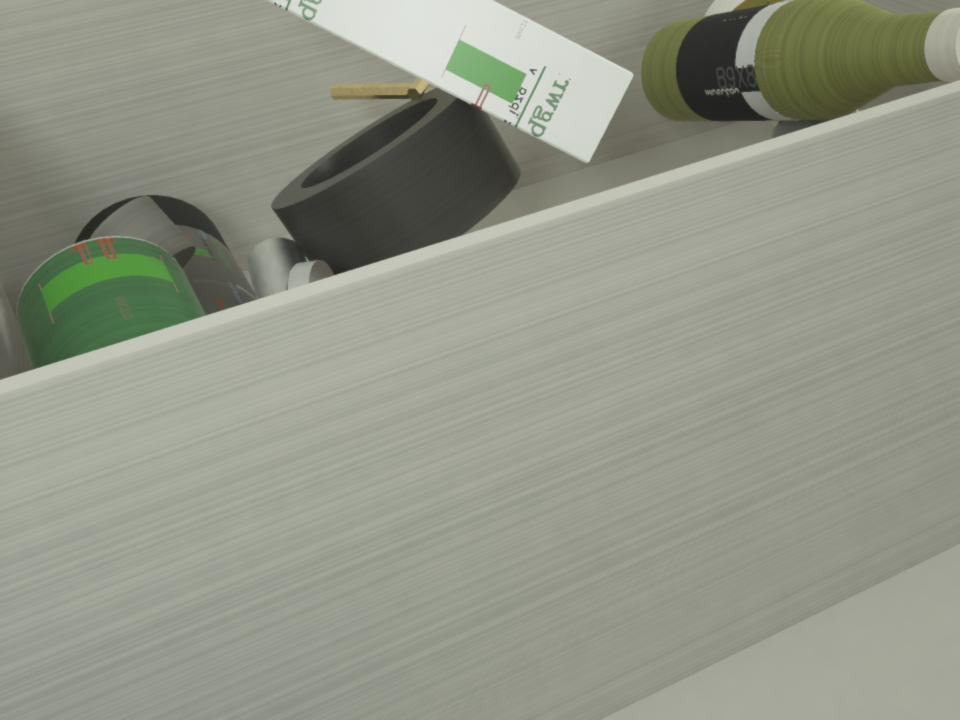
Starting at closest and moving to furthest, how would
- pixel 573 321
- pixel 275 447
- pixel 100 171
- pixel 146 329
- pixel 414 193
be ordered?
pixel 275 447 → pixel 573 321 → pixel 146 329 → pixel 414 193 → pixel 100 171

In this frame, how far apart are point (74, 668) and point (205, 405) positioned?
0.08 meters

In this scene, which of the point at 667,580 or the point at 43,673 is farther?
the point at 667,580

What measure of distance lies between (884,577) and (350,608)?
247 millimetres

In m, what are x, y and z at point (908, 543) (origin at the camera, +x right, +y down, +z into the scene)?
(0.177, 0.076, 0.430)

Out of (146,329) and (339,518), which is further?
(146,329)

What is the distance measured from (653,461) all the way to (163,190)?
407mm

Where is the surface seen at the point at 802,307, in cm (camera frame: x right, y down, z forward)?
(10.0, -1.6, 32.1)

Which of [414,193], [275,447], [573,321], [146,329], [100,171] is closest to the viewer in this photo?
[275,447]

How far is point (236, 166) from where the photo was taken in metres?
0.64

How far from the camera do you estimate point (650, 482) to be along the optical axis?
333 mm

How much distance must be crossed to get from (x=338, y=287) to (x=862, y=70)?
33.1 cm

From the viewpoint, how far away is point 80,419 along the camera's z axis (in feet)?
0.76

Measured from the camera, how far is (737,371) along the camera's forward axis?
1.062 feet

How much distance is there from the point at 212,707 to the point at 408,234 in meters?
0.22

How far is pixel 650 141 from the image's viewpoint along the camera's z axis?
0.77 m

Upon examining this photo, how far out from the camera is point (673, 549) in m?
0.36

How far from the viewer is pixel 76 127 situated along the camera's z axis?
584 mm

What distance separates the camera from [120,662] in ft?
0.90

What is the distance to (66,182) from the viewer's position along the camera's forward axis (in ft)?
1.96

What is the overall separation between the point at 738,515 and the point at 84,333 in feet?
0.78

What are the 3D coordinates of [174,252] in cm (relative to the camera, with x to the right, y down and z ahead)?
(-13.8, -4.9, 47.1)
